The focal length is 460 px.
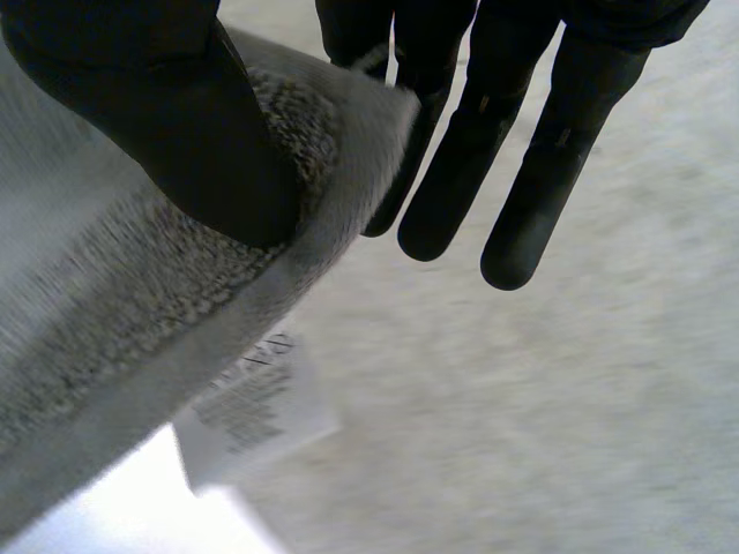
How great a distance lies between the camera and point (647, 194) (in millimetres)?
507

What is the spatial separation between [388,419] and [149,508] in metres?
0.267

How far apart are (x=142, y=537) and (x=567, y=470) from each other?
1.455 feet

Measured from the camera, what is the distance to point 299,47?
0.584 metres

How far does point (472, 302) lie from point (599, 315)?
0.461 ft

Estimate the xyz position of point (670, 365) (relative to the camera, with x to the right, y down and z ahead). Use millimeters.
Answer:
(334, 101, 495)

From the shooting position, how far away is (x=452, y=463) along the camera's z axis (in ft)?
1.737

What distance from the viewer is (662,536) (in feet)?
1.607

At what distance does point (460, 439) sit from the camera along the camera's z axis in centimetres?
52.9

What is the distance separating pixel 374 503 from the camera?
1.784ft

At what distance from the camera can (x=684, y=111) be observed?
19.80 inches

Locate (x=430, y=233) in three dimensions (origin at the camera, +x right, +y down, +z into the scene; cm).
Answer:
(1.8, -1.1, 12.9)

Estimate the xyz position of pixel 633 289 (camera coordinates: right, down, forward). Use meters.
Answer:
(0.299, 0.018, 0.505)

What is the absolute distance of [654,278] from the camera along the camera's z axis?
502mm

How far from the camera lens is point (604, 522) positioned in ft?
1.639

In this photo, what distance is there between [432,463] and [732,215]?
43.3 cm

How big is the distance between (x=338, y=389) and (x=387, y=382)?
0.060 meters

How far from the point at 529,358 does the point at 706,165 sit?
0.288 meters
